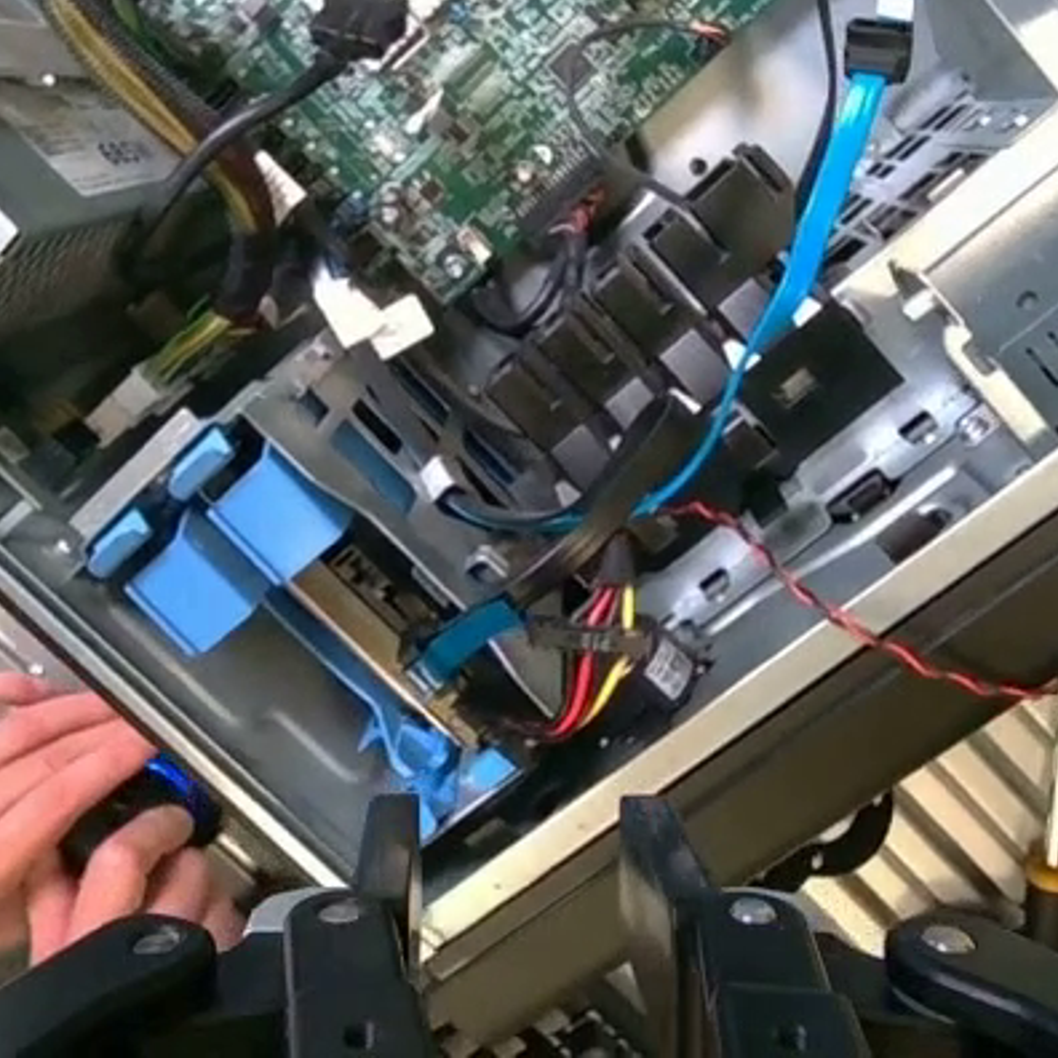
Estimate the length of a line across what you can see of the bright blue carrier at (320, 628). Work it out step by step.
Physical size ≈ 11.3 cm
Opposite edges: (159, 487), (500, 787)
Apparent size = sqrt((500 - 159)^2 + (787 - 487)^2) = 454 px
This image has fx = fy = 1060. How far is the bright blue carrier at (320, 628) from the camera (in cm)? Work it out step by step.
Distance from the camera = focal length * physical size / apparent size = 1060 * 11.3 / 454 = 26.4 cm
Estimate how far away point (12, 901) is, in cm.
41.8
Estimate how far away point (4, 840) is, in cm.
39.8
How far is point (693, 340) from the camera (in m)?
0.29
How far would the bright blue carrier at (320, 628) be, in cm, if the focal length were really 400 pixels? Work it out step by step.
Distance from the camera = focal length * physical size / apparent size = 400 * 11.3 / 454 = 10.0 cm
